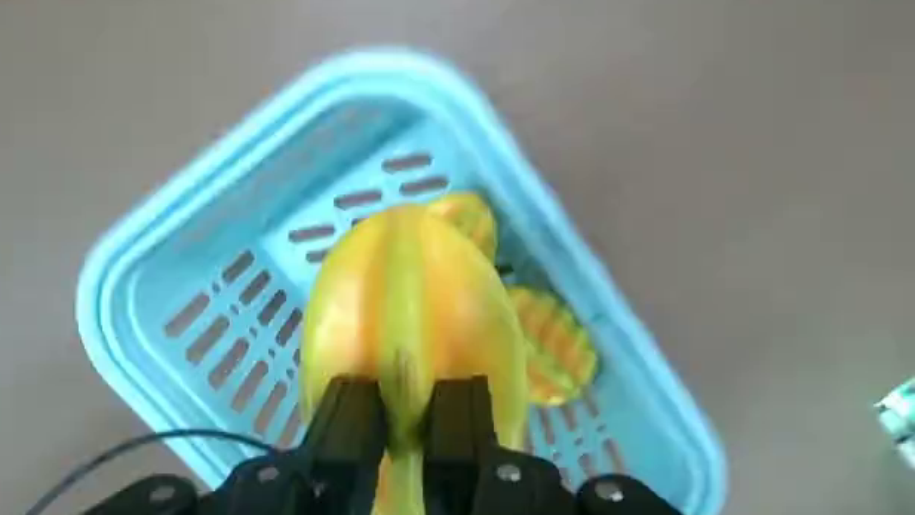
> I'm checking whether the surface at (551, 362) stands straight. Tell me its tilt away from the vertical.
60°.
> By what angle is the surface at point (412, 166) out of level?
2°.
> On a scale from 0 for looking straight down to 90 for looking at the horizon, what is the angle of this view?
19°.
